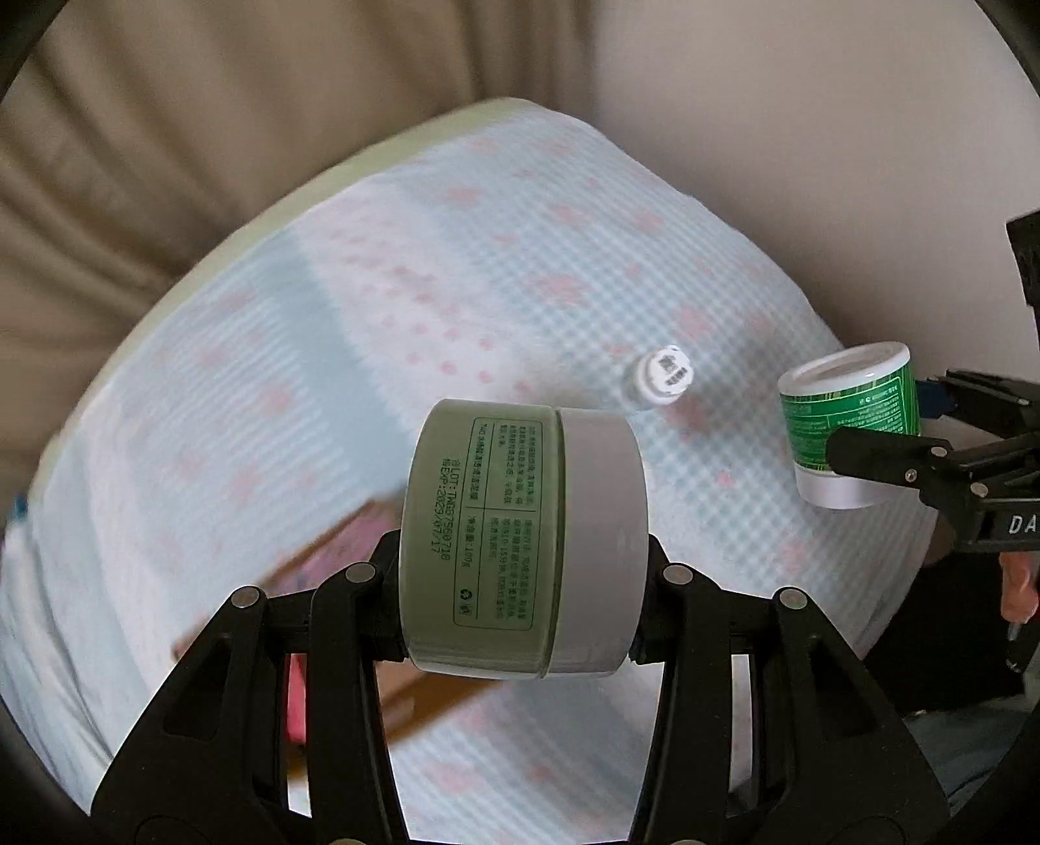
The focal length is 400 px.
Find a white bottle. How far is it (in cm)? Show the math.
Position in the image: (661, 385)
Endpoints: (643, 356), (682, 394)
Apparent size = √((682 − 643)² + (394 − 356)²) = 54 px
Physical size ≈ 4.3 cm
Depth = focal length × physical size ÷ apparent size = 400 × 4.3 ÷ 54 = 31.9 cm
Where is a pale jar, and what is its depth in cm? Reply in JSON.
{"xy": [520, 545], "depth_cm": 7.2}
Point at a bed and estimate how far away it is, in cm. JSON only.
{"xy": [339, 338], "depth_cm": 42.8}
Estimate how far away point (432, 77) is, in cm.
53.7
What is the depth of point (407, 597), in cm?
6.9
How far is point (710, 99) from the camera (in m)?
0.47
